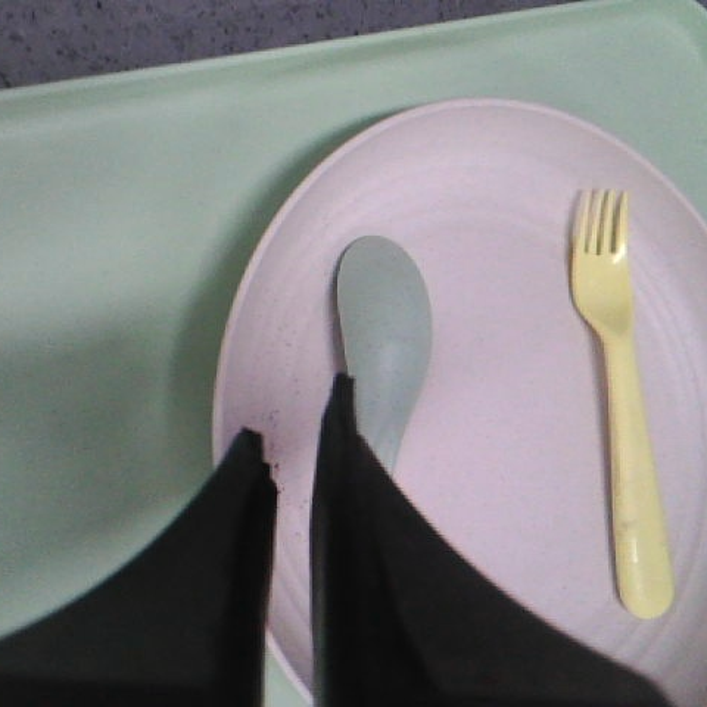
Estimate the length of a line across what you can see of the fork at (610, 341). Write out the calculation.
True size ≈ 16.1 cm
Endpoints: (593, 192), (644, 618)
Size in the image = sqrt((644 - 593)^2 + (618 - 192)^2) = 429 px
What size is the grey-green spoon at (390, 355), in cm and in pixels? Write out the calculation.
True size ≈ 6.7 cm
Endpoints: (372, 236), (402, 434)
Size in the image = sqrt((402 - 372)^2 + (434 - 236)^2) = 200 px
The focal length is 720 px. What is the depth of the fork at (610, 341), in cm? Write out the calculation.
Distance = focal length * true size / size in the image = 720 * 16.1 / 429 = 27.0 cm
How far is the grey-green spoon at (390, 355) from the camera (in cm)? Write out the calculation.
Distance = focal length * true size / size in the image = 720 * 6.7 / 200 = 24.1 cm
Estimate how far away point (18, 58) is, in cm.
21.9
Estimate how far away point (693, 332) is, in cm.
29.6
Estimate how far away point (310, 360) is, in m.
0.233
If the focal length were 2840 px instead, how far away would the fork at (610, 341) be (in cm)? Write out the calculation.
Distance = focal length * true size / size in the image = 2840 * 16.1 / 429 = 106.6 cm
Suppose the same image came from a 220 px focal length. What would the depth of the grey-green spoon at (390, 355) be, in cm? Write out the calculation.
Distance = focal length * true size / size in the image = 220 * 6.7 / 200 = 7.4 cm
